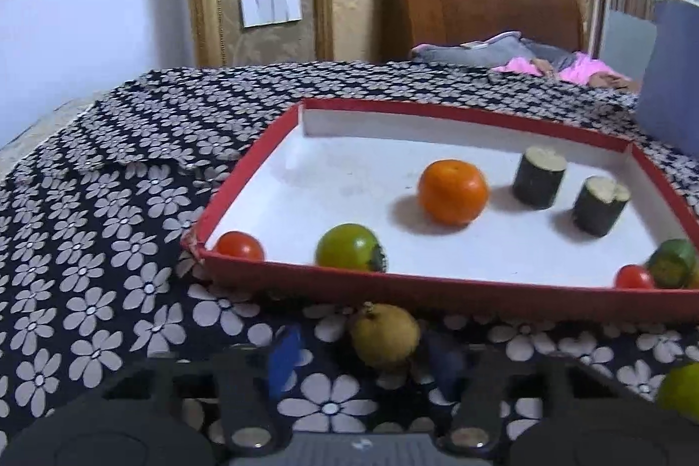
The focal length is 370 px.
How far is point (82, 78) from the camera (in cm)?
64.8
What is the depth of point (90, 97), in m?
0.55
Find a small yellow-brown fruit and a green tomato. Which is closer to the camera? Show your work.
Small yellow-brown fruit: at (383, 333), depth ≈ 13.5 cm
Green tomato: at (351, 247), depth ≈ 17.1 cm
Depths: 13.5 < 17.1
Closer: small yellow-brown fruit
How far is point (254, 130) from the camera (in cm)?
33.6
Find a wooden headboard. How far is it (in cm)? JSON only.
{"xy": [473, 6], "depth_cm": 120.7}
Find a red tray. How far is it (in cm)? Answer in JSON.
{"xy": [473, 289], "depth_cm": 15.2}
